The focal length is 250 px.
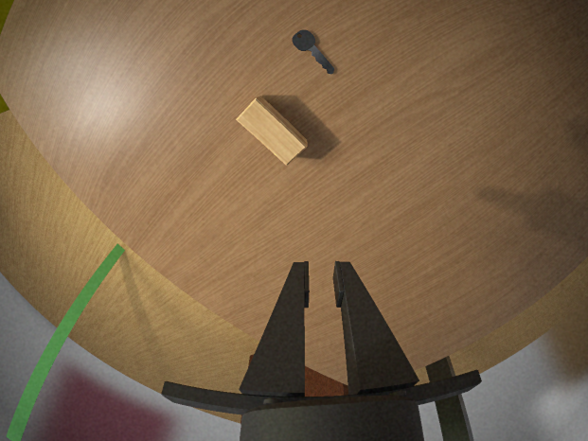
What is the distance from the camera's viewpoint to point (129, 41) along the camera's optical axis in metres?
0.16

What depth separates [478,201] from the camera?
0.828 ft

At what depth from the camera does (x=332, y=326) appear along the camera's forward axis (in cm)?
38.7

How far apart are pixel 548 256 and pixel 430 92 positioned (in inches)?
17.16

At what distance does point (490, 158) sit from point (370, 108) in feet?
0.53

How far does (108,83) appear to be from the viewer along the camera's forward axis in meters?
0.19

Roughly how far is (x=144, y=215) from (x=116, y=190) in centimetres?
4.9

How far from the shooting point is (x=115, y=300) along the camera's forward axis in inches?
64.16

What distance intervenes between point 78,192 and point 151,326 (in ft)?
6.69

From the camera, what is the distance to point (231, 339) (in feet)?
5.84

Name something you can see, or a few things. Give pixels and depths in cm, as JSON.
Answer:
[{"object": "key", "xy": [310, 45], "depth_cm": 17.6}, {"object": "block", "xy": [273, 130], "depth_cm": 19.5}]

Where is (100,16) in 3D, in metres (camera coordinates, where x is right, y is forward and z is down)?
(-0.203, 0.142, -0.216)

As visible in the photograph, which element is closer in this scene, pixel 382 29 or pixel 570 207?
pixel 382 29

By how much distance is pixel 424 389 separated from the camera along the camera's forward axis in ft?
0.20

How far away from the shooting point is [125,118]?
0.21 metres

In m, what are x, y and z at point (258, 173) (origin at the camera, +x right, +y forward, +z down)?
(-0.035, 0.246, -0.047)

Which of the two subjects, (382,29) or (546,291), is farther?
(546,291)

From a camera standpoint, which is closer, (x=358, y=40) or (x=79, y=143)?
(x=358, y=40)
